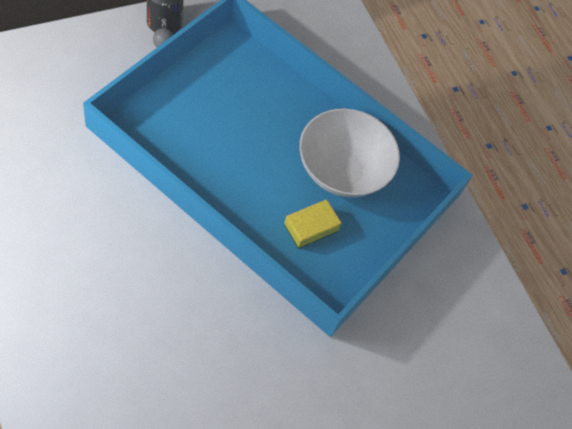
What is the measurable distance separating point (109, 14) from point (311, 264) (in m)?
0.67

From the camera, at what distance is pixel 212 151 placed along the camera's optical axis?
5.250 ft

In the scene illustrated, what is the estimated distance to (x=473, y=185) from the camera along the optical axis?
2.42 meters

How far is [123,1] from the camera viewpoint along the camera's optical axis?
6.783 feet

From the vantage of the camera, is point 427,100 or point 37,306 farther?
point 427,100

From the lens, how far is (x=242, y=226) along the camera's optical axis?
153.4 cm

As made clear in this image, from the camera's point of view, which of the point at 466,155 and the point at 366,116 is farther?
the point at 466,155

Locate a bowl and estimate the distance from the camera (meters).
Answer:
(349, 152), 1.639 meters

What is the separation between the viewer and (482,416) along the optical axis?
143.1 centimetres

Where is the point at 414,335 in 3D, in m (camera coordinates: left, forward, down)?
(-0.223, 1.483, 0.211)

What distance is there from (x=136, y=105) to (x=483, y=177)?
1180 mm

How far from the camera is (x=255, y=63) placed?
1.72 metres

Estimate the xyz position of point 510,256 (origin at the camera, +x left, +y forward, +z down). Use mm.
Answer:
(-613, 2324, 113)

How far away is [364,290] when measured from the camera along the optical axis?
4.682 feet

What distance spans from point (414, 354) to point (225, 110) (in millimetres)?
585

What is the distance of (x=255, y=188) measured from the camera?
1576 millimetres

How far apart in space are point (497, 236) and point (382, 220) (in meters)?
0.87

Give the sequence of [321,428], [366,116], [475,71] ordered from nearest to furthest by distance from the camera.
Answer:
[321,428]
[366,116]
[475,71]
